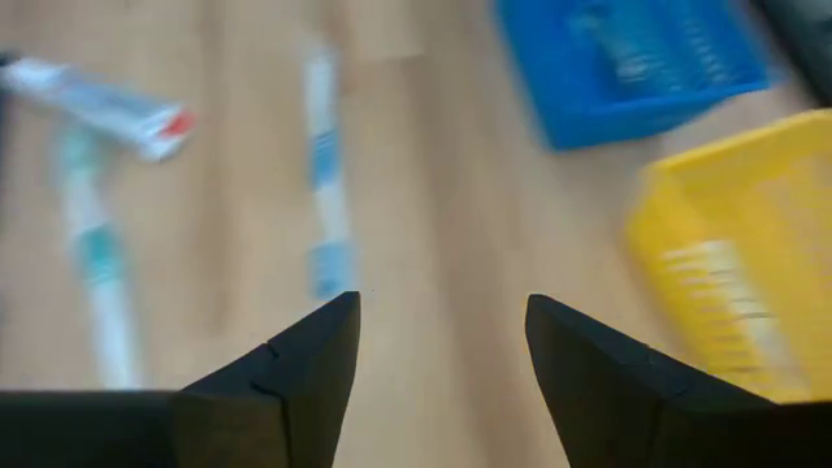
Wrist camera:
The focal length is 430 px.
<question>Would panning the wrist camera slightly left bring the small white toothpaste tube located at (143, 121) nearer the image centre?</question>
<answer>yes</answer>
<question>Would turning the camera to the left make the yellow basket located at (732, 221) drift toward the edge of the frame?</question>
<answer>yes</answer>
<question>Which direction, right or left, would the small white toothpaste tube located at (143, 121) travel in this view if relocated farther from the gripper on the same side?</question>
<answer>left</answer>
